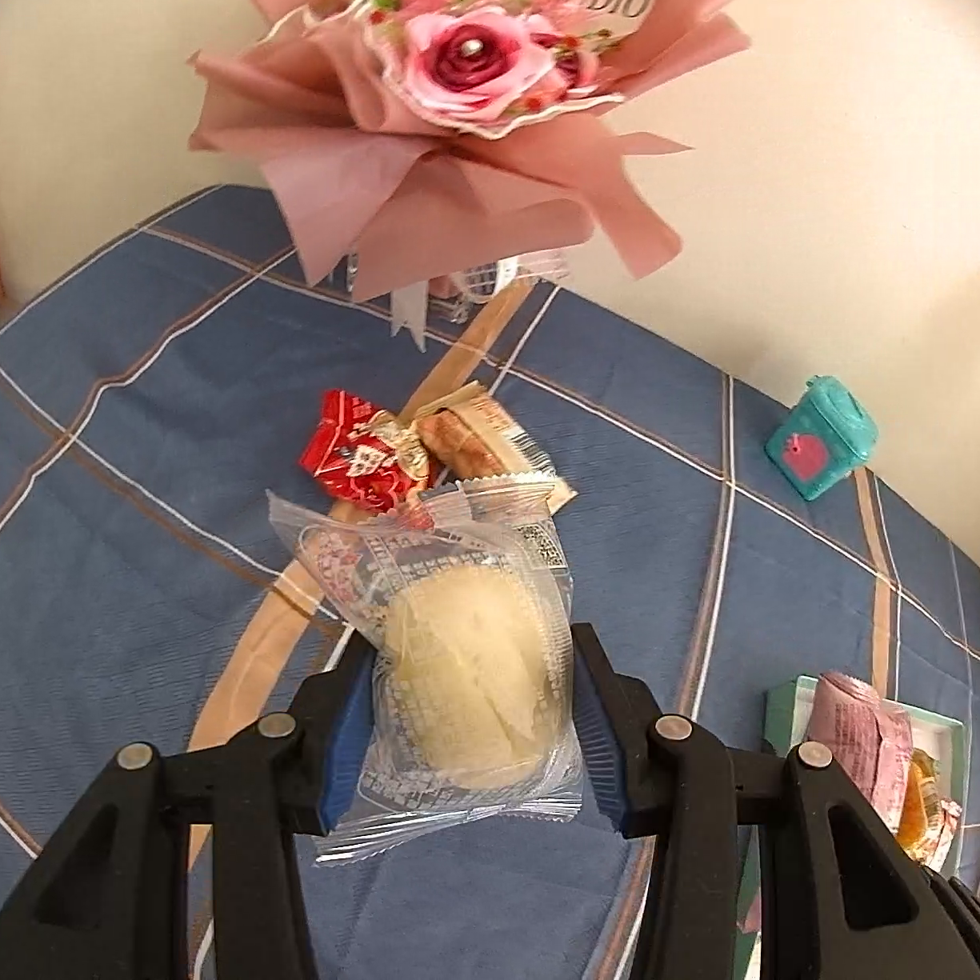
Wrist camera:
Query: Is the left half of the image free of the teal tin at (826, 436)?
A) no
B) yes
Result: B)
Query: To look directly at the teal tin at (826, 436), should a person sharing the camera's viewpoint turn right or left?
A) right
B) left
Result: A)
